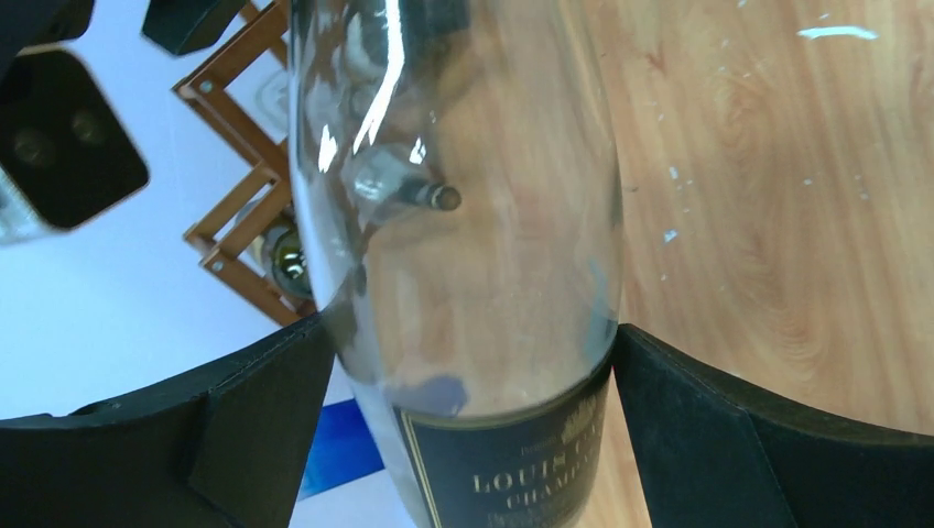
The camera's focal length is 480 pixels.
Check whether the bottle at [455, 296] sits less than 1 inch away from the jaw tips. no
